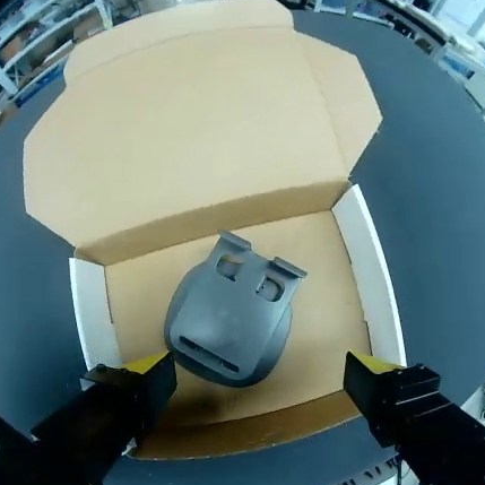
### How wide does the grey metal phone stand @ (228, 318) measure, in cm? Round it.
~8 centimeters

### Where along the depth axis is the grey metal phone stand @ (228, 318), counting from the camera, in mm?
~148 millimeters

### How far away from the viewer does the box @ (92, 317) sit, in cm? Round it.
~13 centimeters

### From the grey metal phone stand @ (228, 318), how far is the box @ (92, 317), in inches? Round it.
~4 inches

